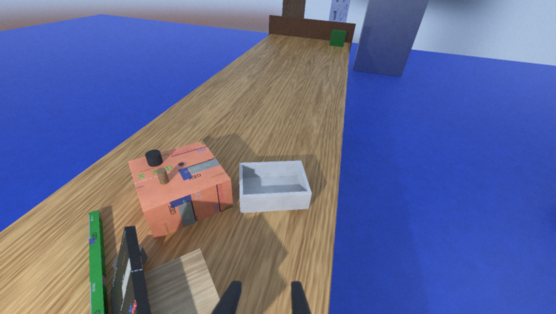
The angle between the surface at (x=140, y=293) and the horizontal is 24 deg.
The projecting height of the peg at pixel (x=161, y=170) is 0.9 inches.
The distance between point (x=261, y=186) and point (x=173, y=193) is 6.5 inches.
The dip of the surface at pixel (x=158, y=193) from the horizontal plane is 0 deg.
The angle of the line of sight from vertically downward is 52 deg.
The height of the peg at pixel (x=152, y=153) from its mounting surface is 0.7 inches.
